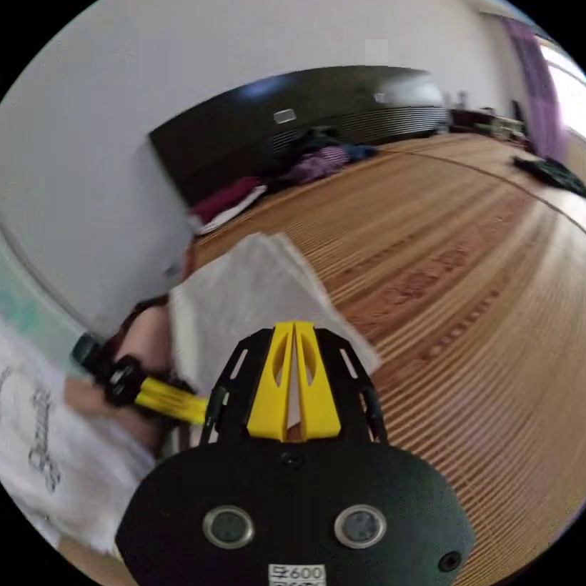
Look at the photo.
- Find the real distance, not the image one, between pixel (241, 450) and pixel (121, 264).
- 1835 millimetres.
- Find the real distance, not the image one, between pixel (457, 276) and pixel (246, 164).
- 1207 millimetres.
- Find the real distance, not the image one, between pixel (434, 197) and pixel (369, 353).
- 503 millimetres.
